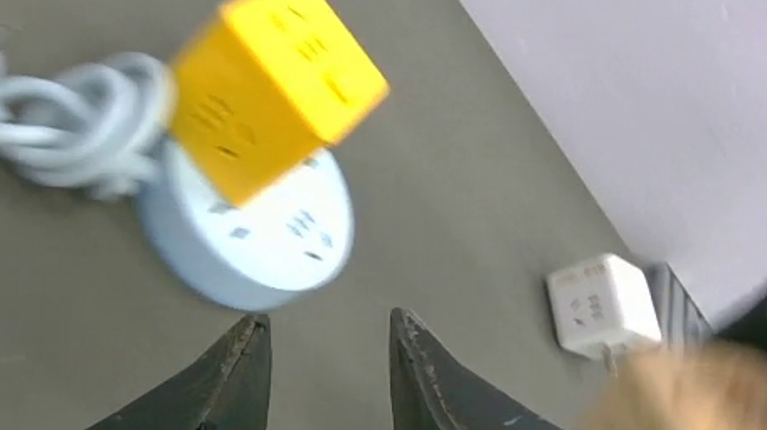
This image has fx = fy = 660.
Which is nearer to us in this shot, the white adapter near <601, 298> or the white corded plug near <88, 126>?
the white corded plug

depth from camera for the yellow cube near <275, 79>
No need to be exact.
23 centimeters

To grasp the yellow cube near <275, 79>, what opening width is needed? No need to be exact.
6 centimeters

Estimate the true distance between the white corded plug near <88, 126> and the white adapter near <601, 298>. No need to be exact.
38 centimeters

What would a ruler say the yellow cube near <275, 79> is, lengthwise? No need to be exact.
8 centimeters

